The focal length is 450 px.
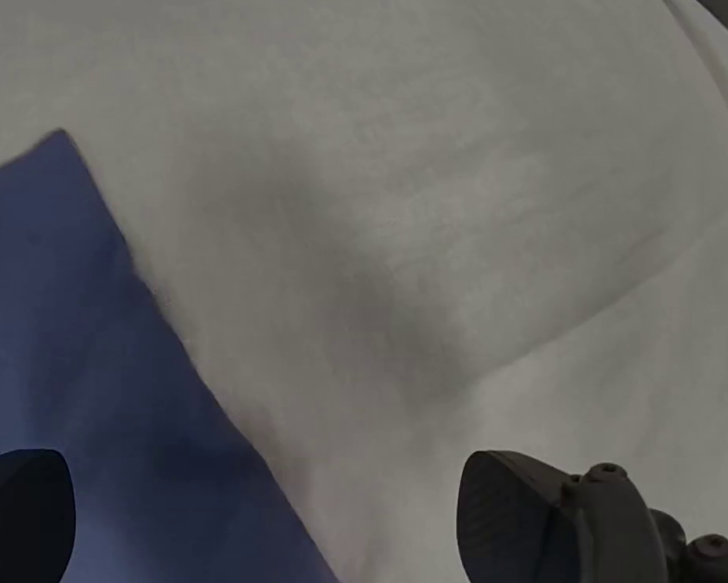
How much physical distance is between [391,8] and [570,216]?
0.151 meters

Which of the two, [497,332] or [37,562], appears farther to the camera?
[497,332]

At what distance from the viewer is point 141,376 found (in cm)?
12.7

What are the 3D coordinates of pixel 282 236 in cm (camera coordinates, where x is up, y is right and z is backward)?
(2.0, -2.9, -15.6)

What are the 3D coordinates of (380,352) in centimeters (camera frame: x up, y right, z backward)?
(-2.0, 0.6, -14.8)

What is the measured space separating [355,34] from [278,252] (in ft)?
0.437

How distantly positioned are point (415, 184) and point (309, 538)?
0.437 feet

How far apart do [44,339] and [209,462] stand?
70 millimetres

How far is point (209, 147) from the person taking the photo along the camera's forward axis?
0.538ft

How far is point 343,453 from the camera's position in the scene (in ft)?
0.440

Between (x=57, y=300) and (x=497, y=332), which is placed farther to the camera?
(x=497, y=332)

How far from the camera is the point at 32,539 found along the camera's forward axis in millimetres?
68

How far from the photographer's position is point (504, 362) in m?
0.156

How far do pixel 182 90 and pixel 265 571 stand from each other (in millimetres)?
191

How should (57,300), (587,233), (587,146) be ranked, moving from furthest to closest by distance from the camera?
(587,146)
(587,233)
(57,300)

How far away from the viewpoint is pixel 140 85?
17.0cm

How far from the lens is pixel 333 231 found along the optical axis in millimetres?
161

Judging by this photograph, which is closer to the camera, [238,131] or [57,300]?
[57,300]

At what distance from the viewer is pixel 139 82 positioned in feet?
0.561

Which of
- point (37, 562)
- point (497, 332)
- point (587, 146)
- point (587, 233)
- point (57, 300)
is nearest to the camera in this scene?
point (37, 562)

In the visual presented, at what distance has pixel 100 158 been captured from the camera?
153 mm

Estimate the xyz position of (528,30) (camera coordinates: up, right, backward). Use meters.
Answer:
(0.156, 0.110, -0.237)

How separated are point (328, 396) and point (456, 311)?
0.179 ft
